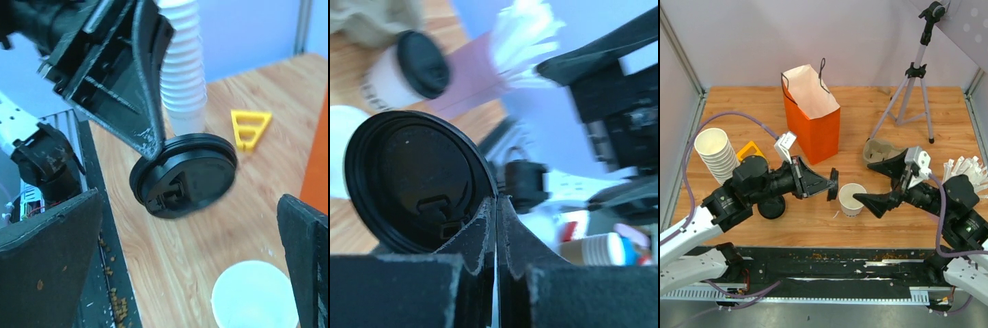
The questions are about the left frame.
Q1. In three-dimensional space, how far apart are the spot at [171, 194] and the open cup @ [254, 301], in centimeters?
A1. Straight line: 17.2 centimeters.

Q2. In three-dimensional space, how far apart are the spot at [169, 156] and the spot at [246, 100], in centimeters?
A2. Straight line: 58.1 centimeters.

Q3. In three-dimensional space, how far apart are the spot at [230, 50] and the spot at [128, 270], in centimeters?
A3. Straight line: 67.9 centimeters.

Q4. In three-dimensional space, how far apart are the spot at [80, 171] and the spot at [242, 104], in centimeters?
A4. Straight line: 41.4 centimeters.

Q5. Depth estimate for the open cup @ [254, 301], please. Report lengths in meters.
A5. I'd say 0.307 meters.

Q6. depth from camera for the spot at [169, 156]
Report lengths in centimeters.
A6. 21.1 centimeters or so.

